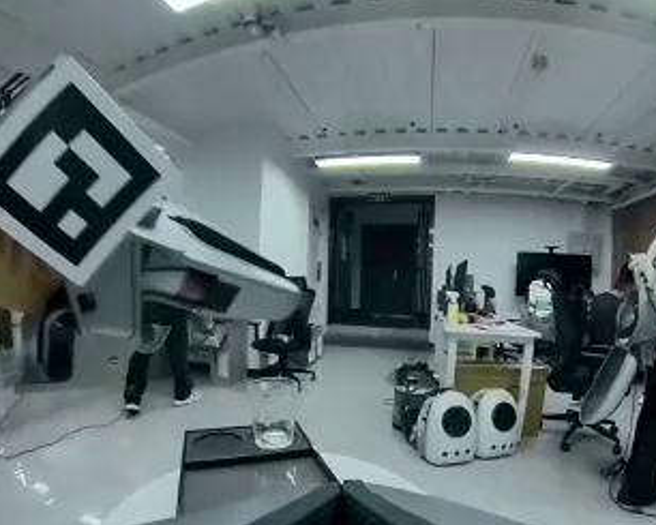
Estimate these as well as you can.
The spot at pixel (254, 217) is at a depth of 3.3 m.
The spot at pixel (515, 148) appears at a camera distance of 3.3 m.
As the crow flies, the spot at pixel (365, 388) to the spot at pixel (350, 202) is 3.1 m.
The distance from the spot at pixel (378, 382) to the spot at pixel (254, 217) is 2.1 m.
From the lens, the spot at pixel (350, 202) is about 5.1 m away.
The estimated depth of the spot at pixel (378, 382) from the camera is 3.1 m.
